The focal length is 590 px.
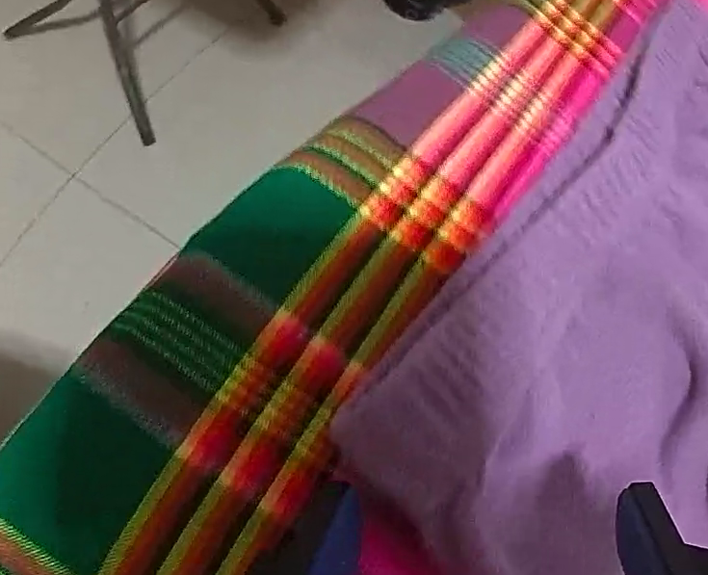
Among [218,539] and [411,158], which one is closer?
[218,539]

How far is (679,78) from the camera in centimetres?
22.4

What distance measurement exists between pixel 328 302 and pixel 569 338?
2.57 inches

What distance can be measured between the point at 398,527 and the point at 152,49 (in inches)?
42.88

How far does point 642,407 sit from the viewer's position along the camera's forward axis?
0.148 metres

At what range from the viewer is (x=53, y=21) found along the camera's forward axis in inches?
37.79

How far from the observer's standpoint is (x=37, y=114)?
34.77 inches

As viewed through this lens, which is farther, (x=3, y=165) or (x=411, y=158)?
(x=3, y=165)

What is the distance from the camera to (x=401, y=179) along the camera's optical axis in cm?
16.5

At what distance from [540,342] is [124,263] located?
0.800 meters

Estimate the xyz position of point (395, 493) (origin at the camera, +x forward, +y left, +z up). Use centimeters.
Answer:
(12.5, -0.8, -4.5)

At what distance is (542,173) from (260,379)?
0.351 feet

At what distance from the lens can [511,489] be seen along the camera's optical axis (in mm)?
129

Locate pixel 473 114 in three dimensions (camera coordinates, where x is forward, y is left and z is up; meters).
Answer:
(0.185, -0.037, 0.057)

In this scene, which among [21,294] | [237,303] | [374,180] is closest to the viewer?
[237,303]

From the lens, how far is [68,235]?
0.830 meters

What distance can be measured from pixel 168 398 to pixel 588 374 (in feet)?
0.349

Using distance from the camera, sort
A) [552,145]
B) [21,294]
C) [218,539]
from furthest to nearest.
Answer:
[21,294] > [552,145] > [218,539]

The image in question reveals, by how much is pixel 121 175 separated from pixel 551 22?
2.670 feet

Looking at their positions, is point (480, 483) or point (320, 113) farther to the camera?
point (320, 113)

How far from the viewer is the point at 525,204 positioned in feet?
0.552

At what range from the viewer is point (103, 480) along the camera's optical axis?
111 mm

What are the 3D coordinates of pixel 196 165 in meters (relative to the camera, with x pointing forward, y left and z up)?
(0.947, 0.265, 0.201)
